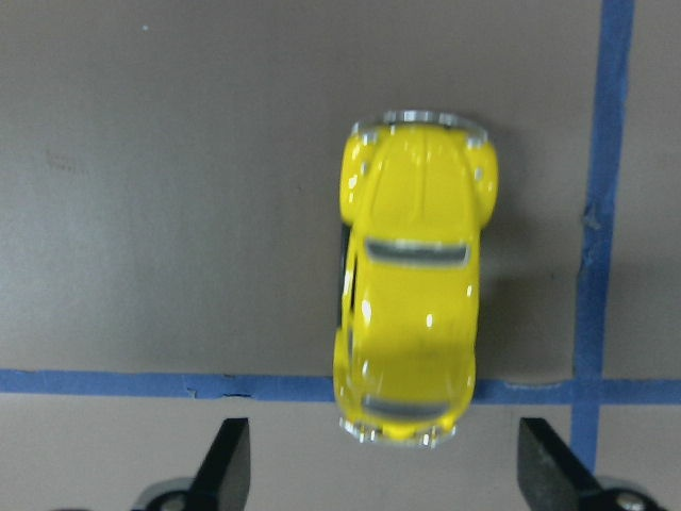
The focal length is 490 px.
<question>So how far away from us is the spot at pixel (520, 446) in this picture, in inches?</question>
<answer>About 6 in.</answer>
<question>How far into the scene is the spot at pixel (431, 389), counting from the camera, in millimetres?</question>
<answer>About 143 mm.</answer>
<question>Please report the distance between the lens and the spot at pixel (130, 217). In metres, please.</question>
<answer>About 0.17 m.</answer>
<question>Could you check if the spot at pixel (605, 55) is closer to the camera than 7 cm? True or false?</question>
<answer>False.</answer>
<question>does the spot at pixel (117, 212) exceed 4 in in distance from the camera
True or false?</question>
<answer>True.</answer>
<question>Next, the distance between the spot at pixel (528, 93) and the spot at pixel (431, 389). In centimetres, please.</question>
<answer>About 10 cm.</answer>
